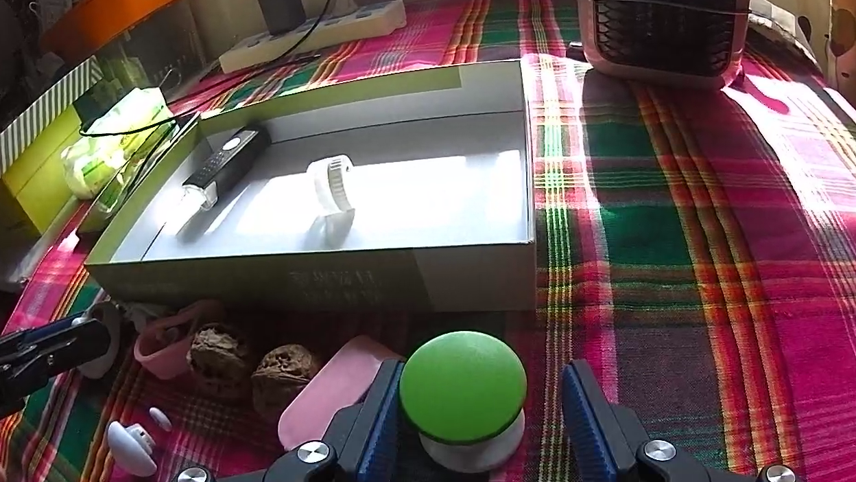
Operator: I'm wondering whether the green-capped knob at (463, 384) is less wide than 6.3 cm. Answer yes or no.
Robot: Yes.
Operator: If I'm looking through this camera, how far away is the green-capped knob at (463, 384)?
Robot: Approx. 0.107 m.
